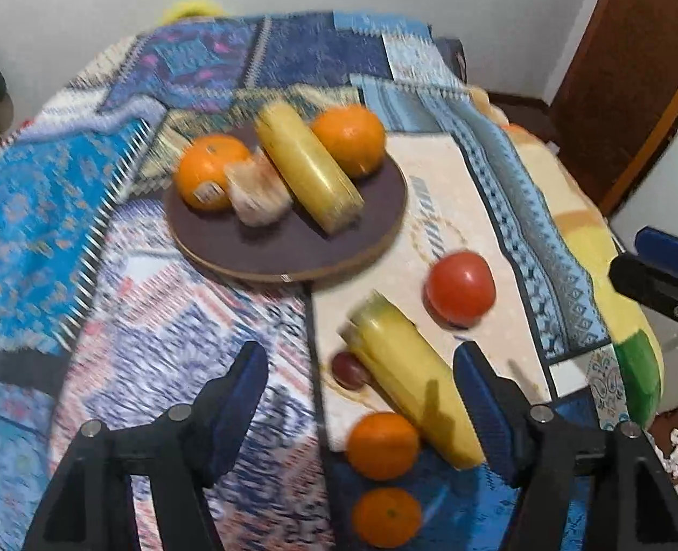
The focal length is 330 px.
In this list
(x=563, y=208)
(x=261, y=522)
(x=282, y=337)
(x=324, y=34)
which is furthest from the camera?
(x=324, y=34)

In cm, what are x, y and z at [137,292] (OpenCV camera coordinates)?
(-13.8, 1.3, 19.6)

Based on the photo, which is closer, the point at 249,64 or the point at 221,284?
the point at 221,284

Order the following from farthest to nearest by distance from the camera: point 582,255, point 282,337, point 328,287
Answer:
point 582,255 > point 328,287 > point 282,337

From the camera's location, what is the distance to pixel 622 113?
1.10 metres

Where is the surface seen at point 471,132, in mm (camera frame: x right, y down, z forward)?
(156, -170, 345)

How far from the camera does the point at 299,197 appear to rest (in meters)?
0.23

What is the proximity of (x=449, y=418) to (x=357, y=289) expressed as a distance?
10.7 centimetres

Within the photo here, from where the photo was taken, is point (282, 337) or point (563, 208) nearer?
point (282, 337)

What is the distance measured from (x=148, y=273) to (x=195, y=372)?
0.08 meters

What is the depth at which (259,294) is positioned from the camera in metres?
0.21

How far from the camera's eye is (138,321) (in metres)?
0.19

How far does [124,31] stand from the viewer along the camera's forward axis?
77.9cm

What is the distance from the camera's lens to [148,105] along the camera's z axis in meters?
0.29

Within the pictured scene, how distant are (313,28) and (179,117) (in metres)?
0.30

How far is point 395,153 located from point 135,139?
26.8 centimetres

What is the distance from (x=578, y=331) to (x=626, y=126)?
5.762ft

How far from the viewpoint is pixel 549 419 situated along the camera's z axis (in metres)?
0.07

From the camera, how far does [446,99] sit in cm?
41.0

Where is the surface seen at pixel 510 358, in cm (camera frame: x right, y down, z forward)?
(12.2, 6.1, 20.9)

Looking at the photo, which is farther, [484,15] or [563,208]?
[484,15]

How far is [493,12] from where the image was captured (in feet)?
3.62

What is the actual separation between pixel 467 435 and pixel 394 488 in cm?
4.6
